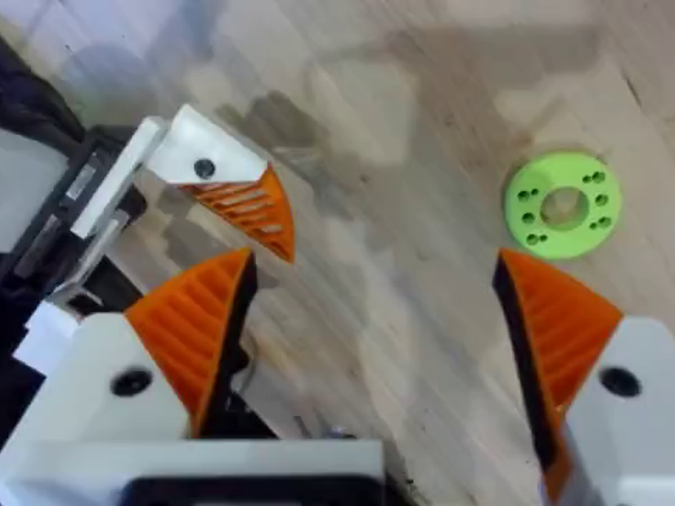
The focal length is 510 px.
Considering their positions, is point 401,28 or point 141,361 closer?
point 141,361

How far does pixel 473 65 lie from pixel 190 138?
9.29 inches

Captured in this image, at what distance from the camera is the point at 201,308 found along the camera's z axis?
14.7cm

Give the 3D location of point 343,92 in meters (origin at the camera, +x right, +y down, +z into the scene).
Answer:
(0.005, -0.131, 0.416)

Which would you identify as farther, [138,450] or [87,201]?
[87,201]

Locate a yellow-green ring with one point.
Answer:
[561,204]

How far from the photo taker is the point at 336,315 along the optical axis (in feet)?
1.620

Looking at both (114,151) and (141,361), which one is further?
(114,151)

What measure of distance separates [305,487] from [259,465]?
0.010 meters

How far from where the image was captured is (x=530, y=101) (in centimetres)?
39.8

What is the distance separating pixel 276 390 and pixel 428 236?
0.227m

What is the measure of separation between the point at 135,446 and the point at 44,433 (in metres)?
0.021

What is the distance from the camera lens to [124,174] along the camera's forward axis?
10.30 inches

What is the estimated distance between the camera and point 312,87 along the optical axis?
41.8cm

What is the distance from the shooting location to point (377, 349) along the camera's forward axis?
50.2cm

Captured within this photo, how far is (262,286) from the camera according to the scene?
1.612 ft

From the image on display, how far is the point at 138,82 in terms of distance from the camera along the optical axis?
17.20 inches

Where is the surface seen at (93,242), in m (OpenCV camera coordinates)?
(-0.137, -0.006, 0.296)
